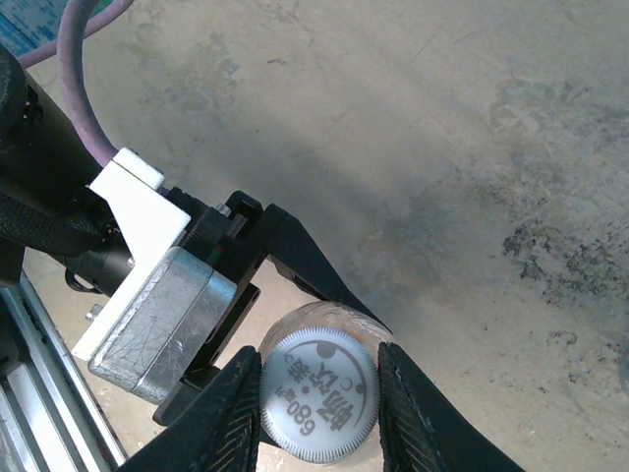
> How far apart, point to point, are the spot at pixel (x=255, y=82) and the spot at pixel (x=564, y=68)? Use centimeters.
33.6 centimeters
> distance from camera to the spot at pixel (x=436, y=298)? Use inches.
13.6 inches
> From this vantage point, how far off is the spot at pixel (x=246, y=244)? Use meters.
0.179 meters
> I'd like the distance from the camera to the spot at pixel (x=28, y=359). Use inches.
15.2 inches
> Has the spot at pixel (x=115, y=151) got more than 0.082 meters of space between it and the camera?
Yes
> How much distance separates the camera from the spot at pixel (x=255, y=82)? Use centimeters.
45.3 centimeters
